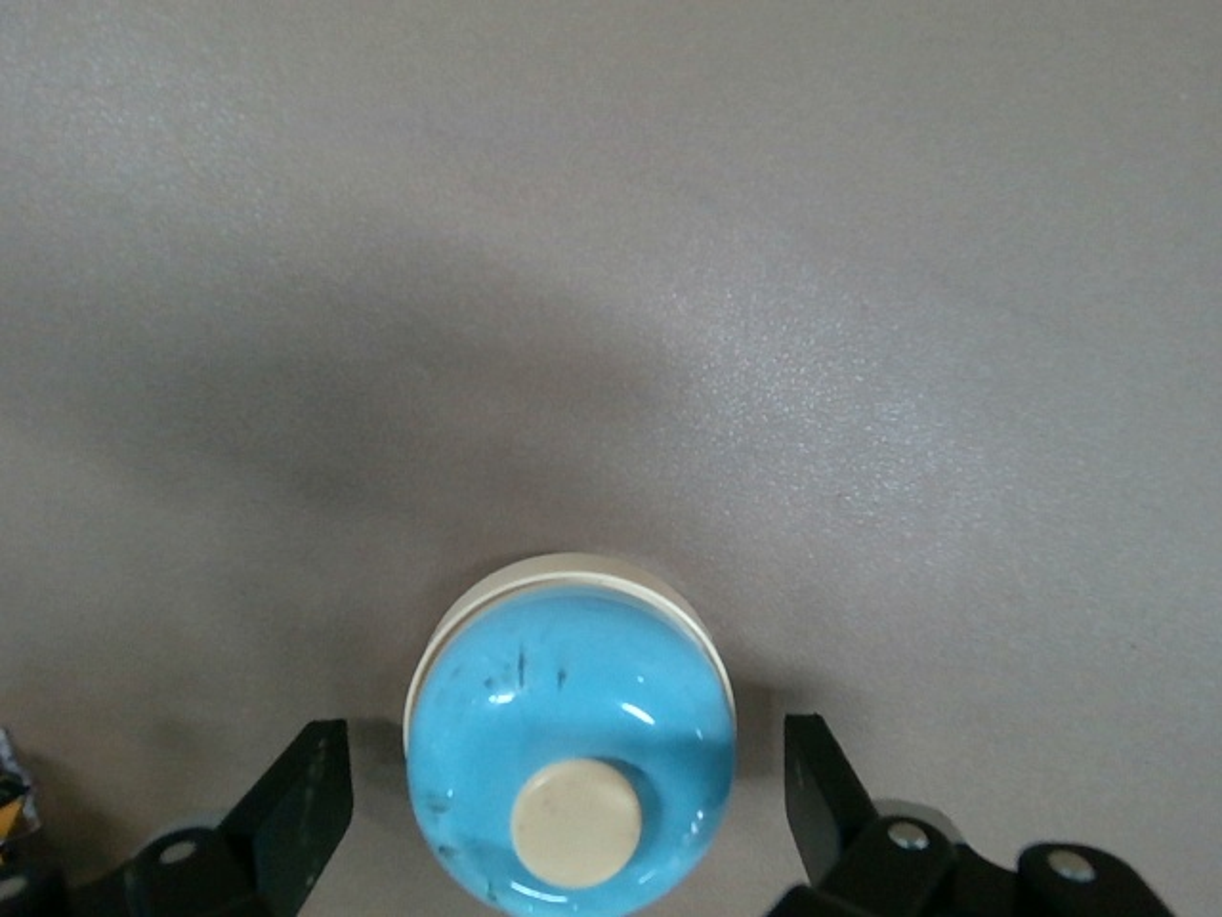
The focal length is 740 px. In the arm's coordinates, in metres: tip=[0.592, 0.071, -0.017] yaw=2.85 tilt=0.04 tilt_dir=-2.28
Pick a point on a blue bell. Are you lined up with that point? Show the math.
Blue bell: at (569, 719)
Going straight down, the gripper lands at: (566, 730)
Gap right in the image ≈ 0.003 m
Gap up in the image ≈ 0.023 m
Image right, in the arm's axes = (cos(yaw), sin(yaw)) = (cos(2.85), sin(2.85)) = (-0.958, 0.287)
Image up, in the arm's axes = (-sin(yaw), cos(yaw)) = (-0.287, -0.958)
Move = gap right × image right + gap up × image up = 0.003 × (-0.958, 0.287) + 0.023 × (-0.287, -0.958) = (-0.009, -0.021) m
New position = tip + move = (0.592, 0.071) + (-0.009, -0.021) = (0.583, 0.050) m
Distance to move = √((-0.009)² + (-0.021)²) = 0.023 m
Lined up (within 0.02 m)? 0.023 ≥ 0.02, so no
